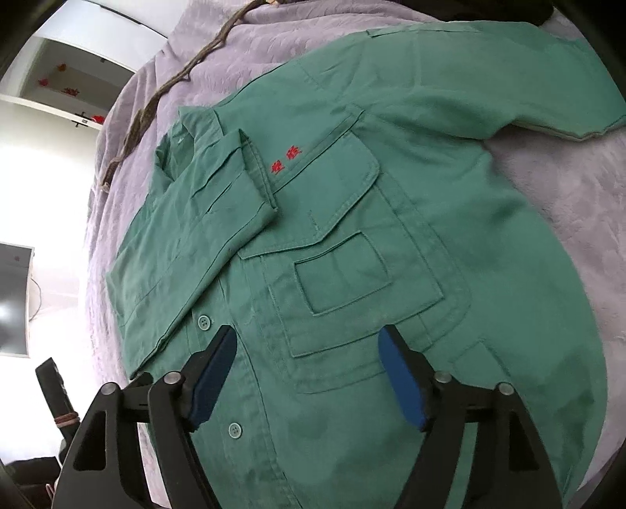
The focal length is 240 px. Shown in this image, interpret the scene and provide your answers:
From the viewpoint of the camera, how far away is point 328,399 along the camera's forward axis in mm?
133

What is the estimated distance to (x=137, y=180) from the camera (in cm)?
38.7

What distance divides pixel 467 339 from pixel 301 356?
0.103 metres

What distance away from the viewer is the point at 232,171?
0.721 feet

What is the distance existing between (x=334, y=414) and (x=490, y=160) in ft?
0.630

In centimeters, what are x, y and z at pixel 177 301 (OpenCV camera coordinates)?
(-14.9, 3.9, 24.7)

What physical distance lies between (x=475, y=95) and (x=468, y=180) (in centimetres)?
7.9

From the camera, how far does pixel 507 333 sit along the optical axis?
0.089 metres

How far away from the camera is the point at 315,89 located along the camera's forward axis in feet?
0.613

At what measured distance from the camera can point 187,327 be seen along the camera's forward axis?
23.3 cm

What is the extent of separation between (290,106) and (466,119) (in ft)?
0.540

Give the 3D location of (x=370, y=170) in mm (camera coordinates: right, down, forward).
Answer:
(45, -69, 156)

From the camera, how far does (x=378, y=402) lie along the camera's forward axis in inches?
4.56

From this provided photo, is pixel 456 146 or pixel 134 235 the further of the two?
pixel 134 235

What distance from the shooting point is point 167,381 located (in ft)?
0.229

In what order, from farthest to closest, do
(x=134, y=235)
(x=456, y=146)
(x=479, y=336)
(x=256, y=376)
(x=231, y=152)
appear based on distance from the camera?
(x=134, y=235)
(x=231, y=152)
(x=256, y=376)
(x=456, y=146)
(x=479, y=336)

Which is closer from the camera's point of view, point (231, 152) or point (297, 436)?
point (297, 436)
